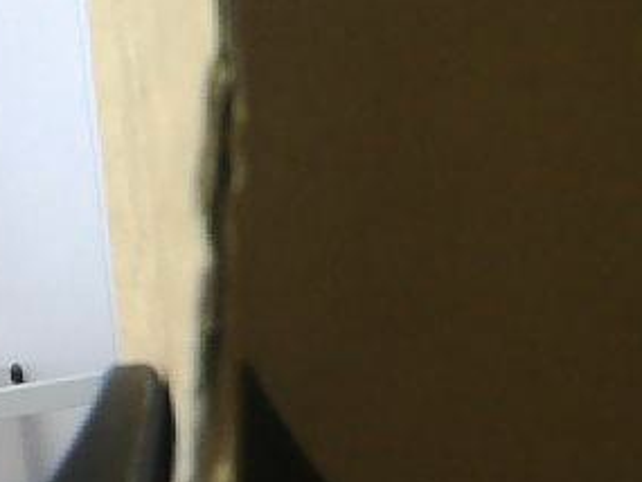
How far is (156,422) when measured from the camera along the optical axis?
0.102 metres

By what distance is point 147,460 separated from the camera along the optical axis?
0.310 ft

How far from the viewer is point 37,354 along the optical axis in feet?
9.099

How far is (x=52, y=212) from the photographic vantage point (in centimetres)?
268.6

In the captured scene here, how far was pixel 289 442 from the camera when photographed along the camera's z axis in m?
0.099

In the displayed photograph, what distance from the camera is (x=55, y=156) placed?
8.739 feet
